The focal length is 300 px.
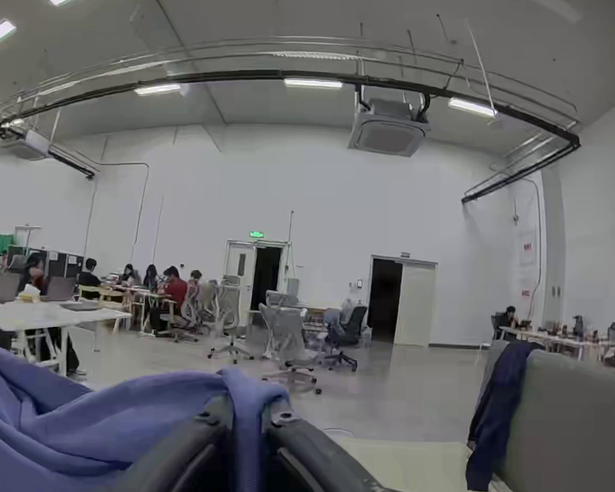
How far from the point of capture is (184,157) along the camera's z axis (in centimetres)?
757.8

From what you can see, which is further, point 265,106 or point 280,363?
point 265,106

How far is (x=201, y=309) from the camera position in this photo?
5081 mm

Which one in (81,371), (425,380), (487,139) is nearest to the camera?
(81,371)

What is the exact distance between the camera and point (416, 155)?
753.4cm

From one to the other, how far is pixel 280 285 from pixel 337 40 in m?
5.305

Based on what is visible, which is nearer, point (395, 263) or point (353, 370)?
point (353, 370)

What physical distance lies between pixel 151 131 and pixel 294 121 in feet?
13.900

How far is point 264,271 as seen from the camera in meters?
7.134

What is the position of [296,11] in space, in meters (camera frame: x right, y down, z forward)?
(-0.010, -3.711, 3.852)

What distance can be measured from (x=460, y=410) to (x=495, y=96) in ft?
16.972

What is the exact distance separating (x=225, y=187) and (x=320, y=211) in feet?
8.193

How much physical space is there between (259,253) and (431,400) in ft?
16.907

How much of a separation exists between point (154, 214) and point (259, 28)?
212.48 inches

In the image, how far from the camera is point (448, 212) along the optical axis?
7307 mm

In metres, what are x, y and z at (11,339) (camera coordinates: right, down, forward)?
(-2.408, 0.743, 1.543)

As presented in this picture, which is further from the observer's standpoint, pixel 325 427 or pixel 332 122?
pixel 332 122

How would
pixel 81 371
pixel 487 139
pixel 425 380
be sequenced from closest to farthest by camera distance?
1. pixel 81 371
2. pixel 425 380
3. pixel 487 139

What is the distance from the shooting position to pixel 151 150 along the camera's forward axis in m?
7.621

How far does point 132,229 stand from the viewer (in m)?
7.260

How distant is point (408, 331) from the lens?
6.933m

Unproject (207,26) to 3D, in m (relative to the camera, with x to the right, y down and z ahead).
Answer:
(-1.527, -3.824, 4.098)

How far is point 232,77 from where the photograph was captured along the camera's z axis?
11.266ft
